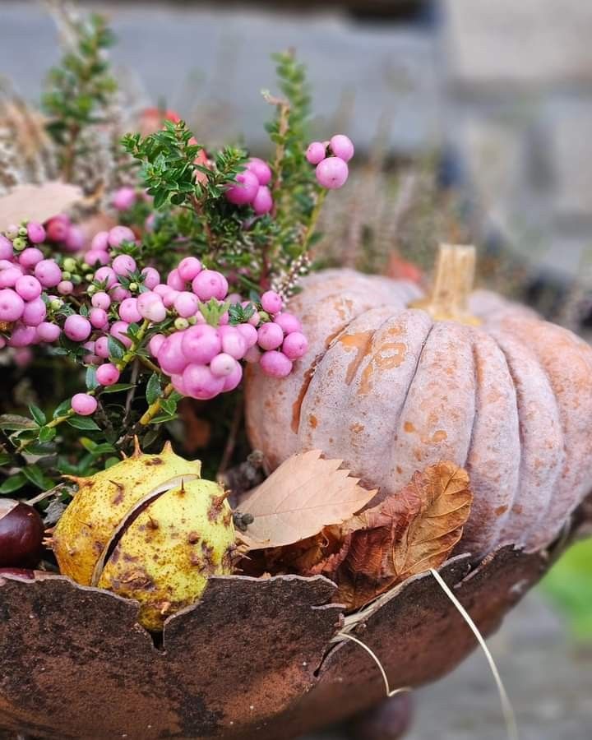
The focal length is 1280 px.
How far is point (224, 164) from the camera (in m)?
0.37
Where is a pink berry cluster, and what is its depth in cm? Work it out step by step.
Pixel: (224, 341)
Edge pixels: (154, 335), (307, 343)
Size in the image = sqrt((307 - 154)^2 + (343 - 335)^2) = 153 px
Physical size: about 4.2 cm
Distance = focal length * physical size / size in the image = 1280 * 4.2 / 153 = 35.1 cm
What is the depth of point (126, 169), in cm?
47.4
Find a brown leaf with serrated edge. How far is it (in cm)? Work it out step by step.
Pixel: (387, 538)
Edge pixels: (277, 571), (471, 493)
Size in the image = sqrt((471 - 277)^2 + (571 - 493)^2) = 209 px
Physical size: about 6.1 cm
Distance = focal length * physical size / size in the image = 1280 * 6.1 / 209 = 37.4 cm
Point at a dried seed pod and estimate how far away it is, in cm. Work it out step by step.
Pixel: (148, 533)
Edge pixels: (54, 534), (233, 533)
Size in the image = sqrt((233 - 54)^2 + (534 - 533)^2) = 179 px
Physical size: about 4.9 cm
Distance = focal length * physical size / size in the image = 1280 * 4.9 / 179 = 35.0 cm
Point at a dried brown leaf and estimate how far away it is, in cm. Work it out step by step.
Pixel: (301, 501)
Edge pixels: (240, 535), (355, 478)
Size in the image = sqrt((355 - 240)^2 + (535 - 478)^2) = 128 px
Physical size: about 3.8 cm
Distance = focal length * physical size / size in the image = 1280 * 3.8 / 128 = 38.0 cm
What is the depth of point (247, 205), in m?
0.40
